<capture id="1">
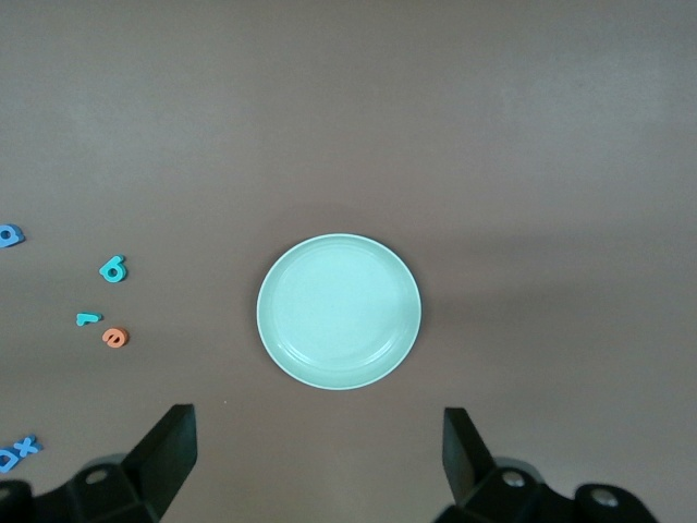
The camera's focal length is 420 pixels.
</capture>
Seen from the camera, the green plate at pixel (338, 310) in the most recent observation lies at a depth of 0.530 m.
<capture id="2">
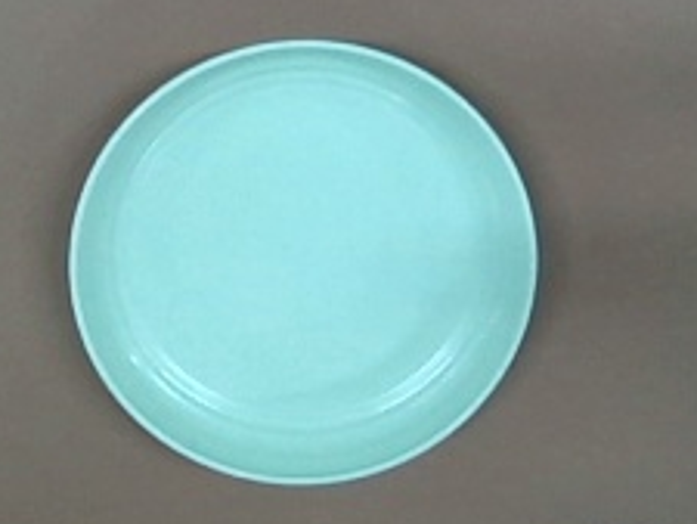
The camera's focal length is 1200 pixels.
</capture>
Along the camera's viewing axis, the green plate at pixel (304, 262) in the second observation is 0.530 m out.
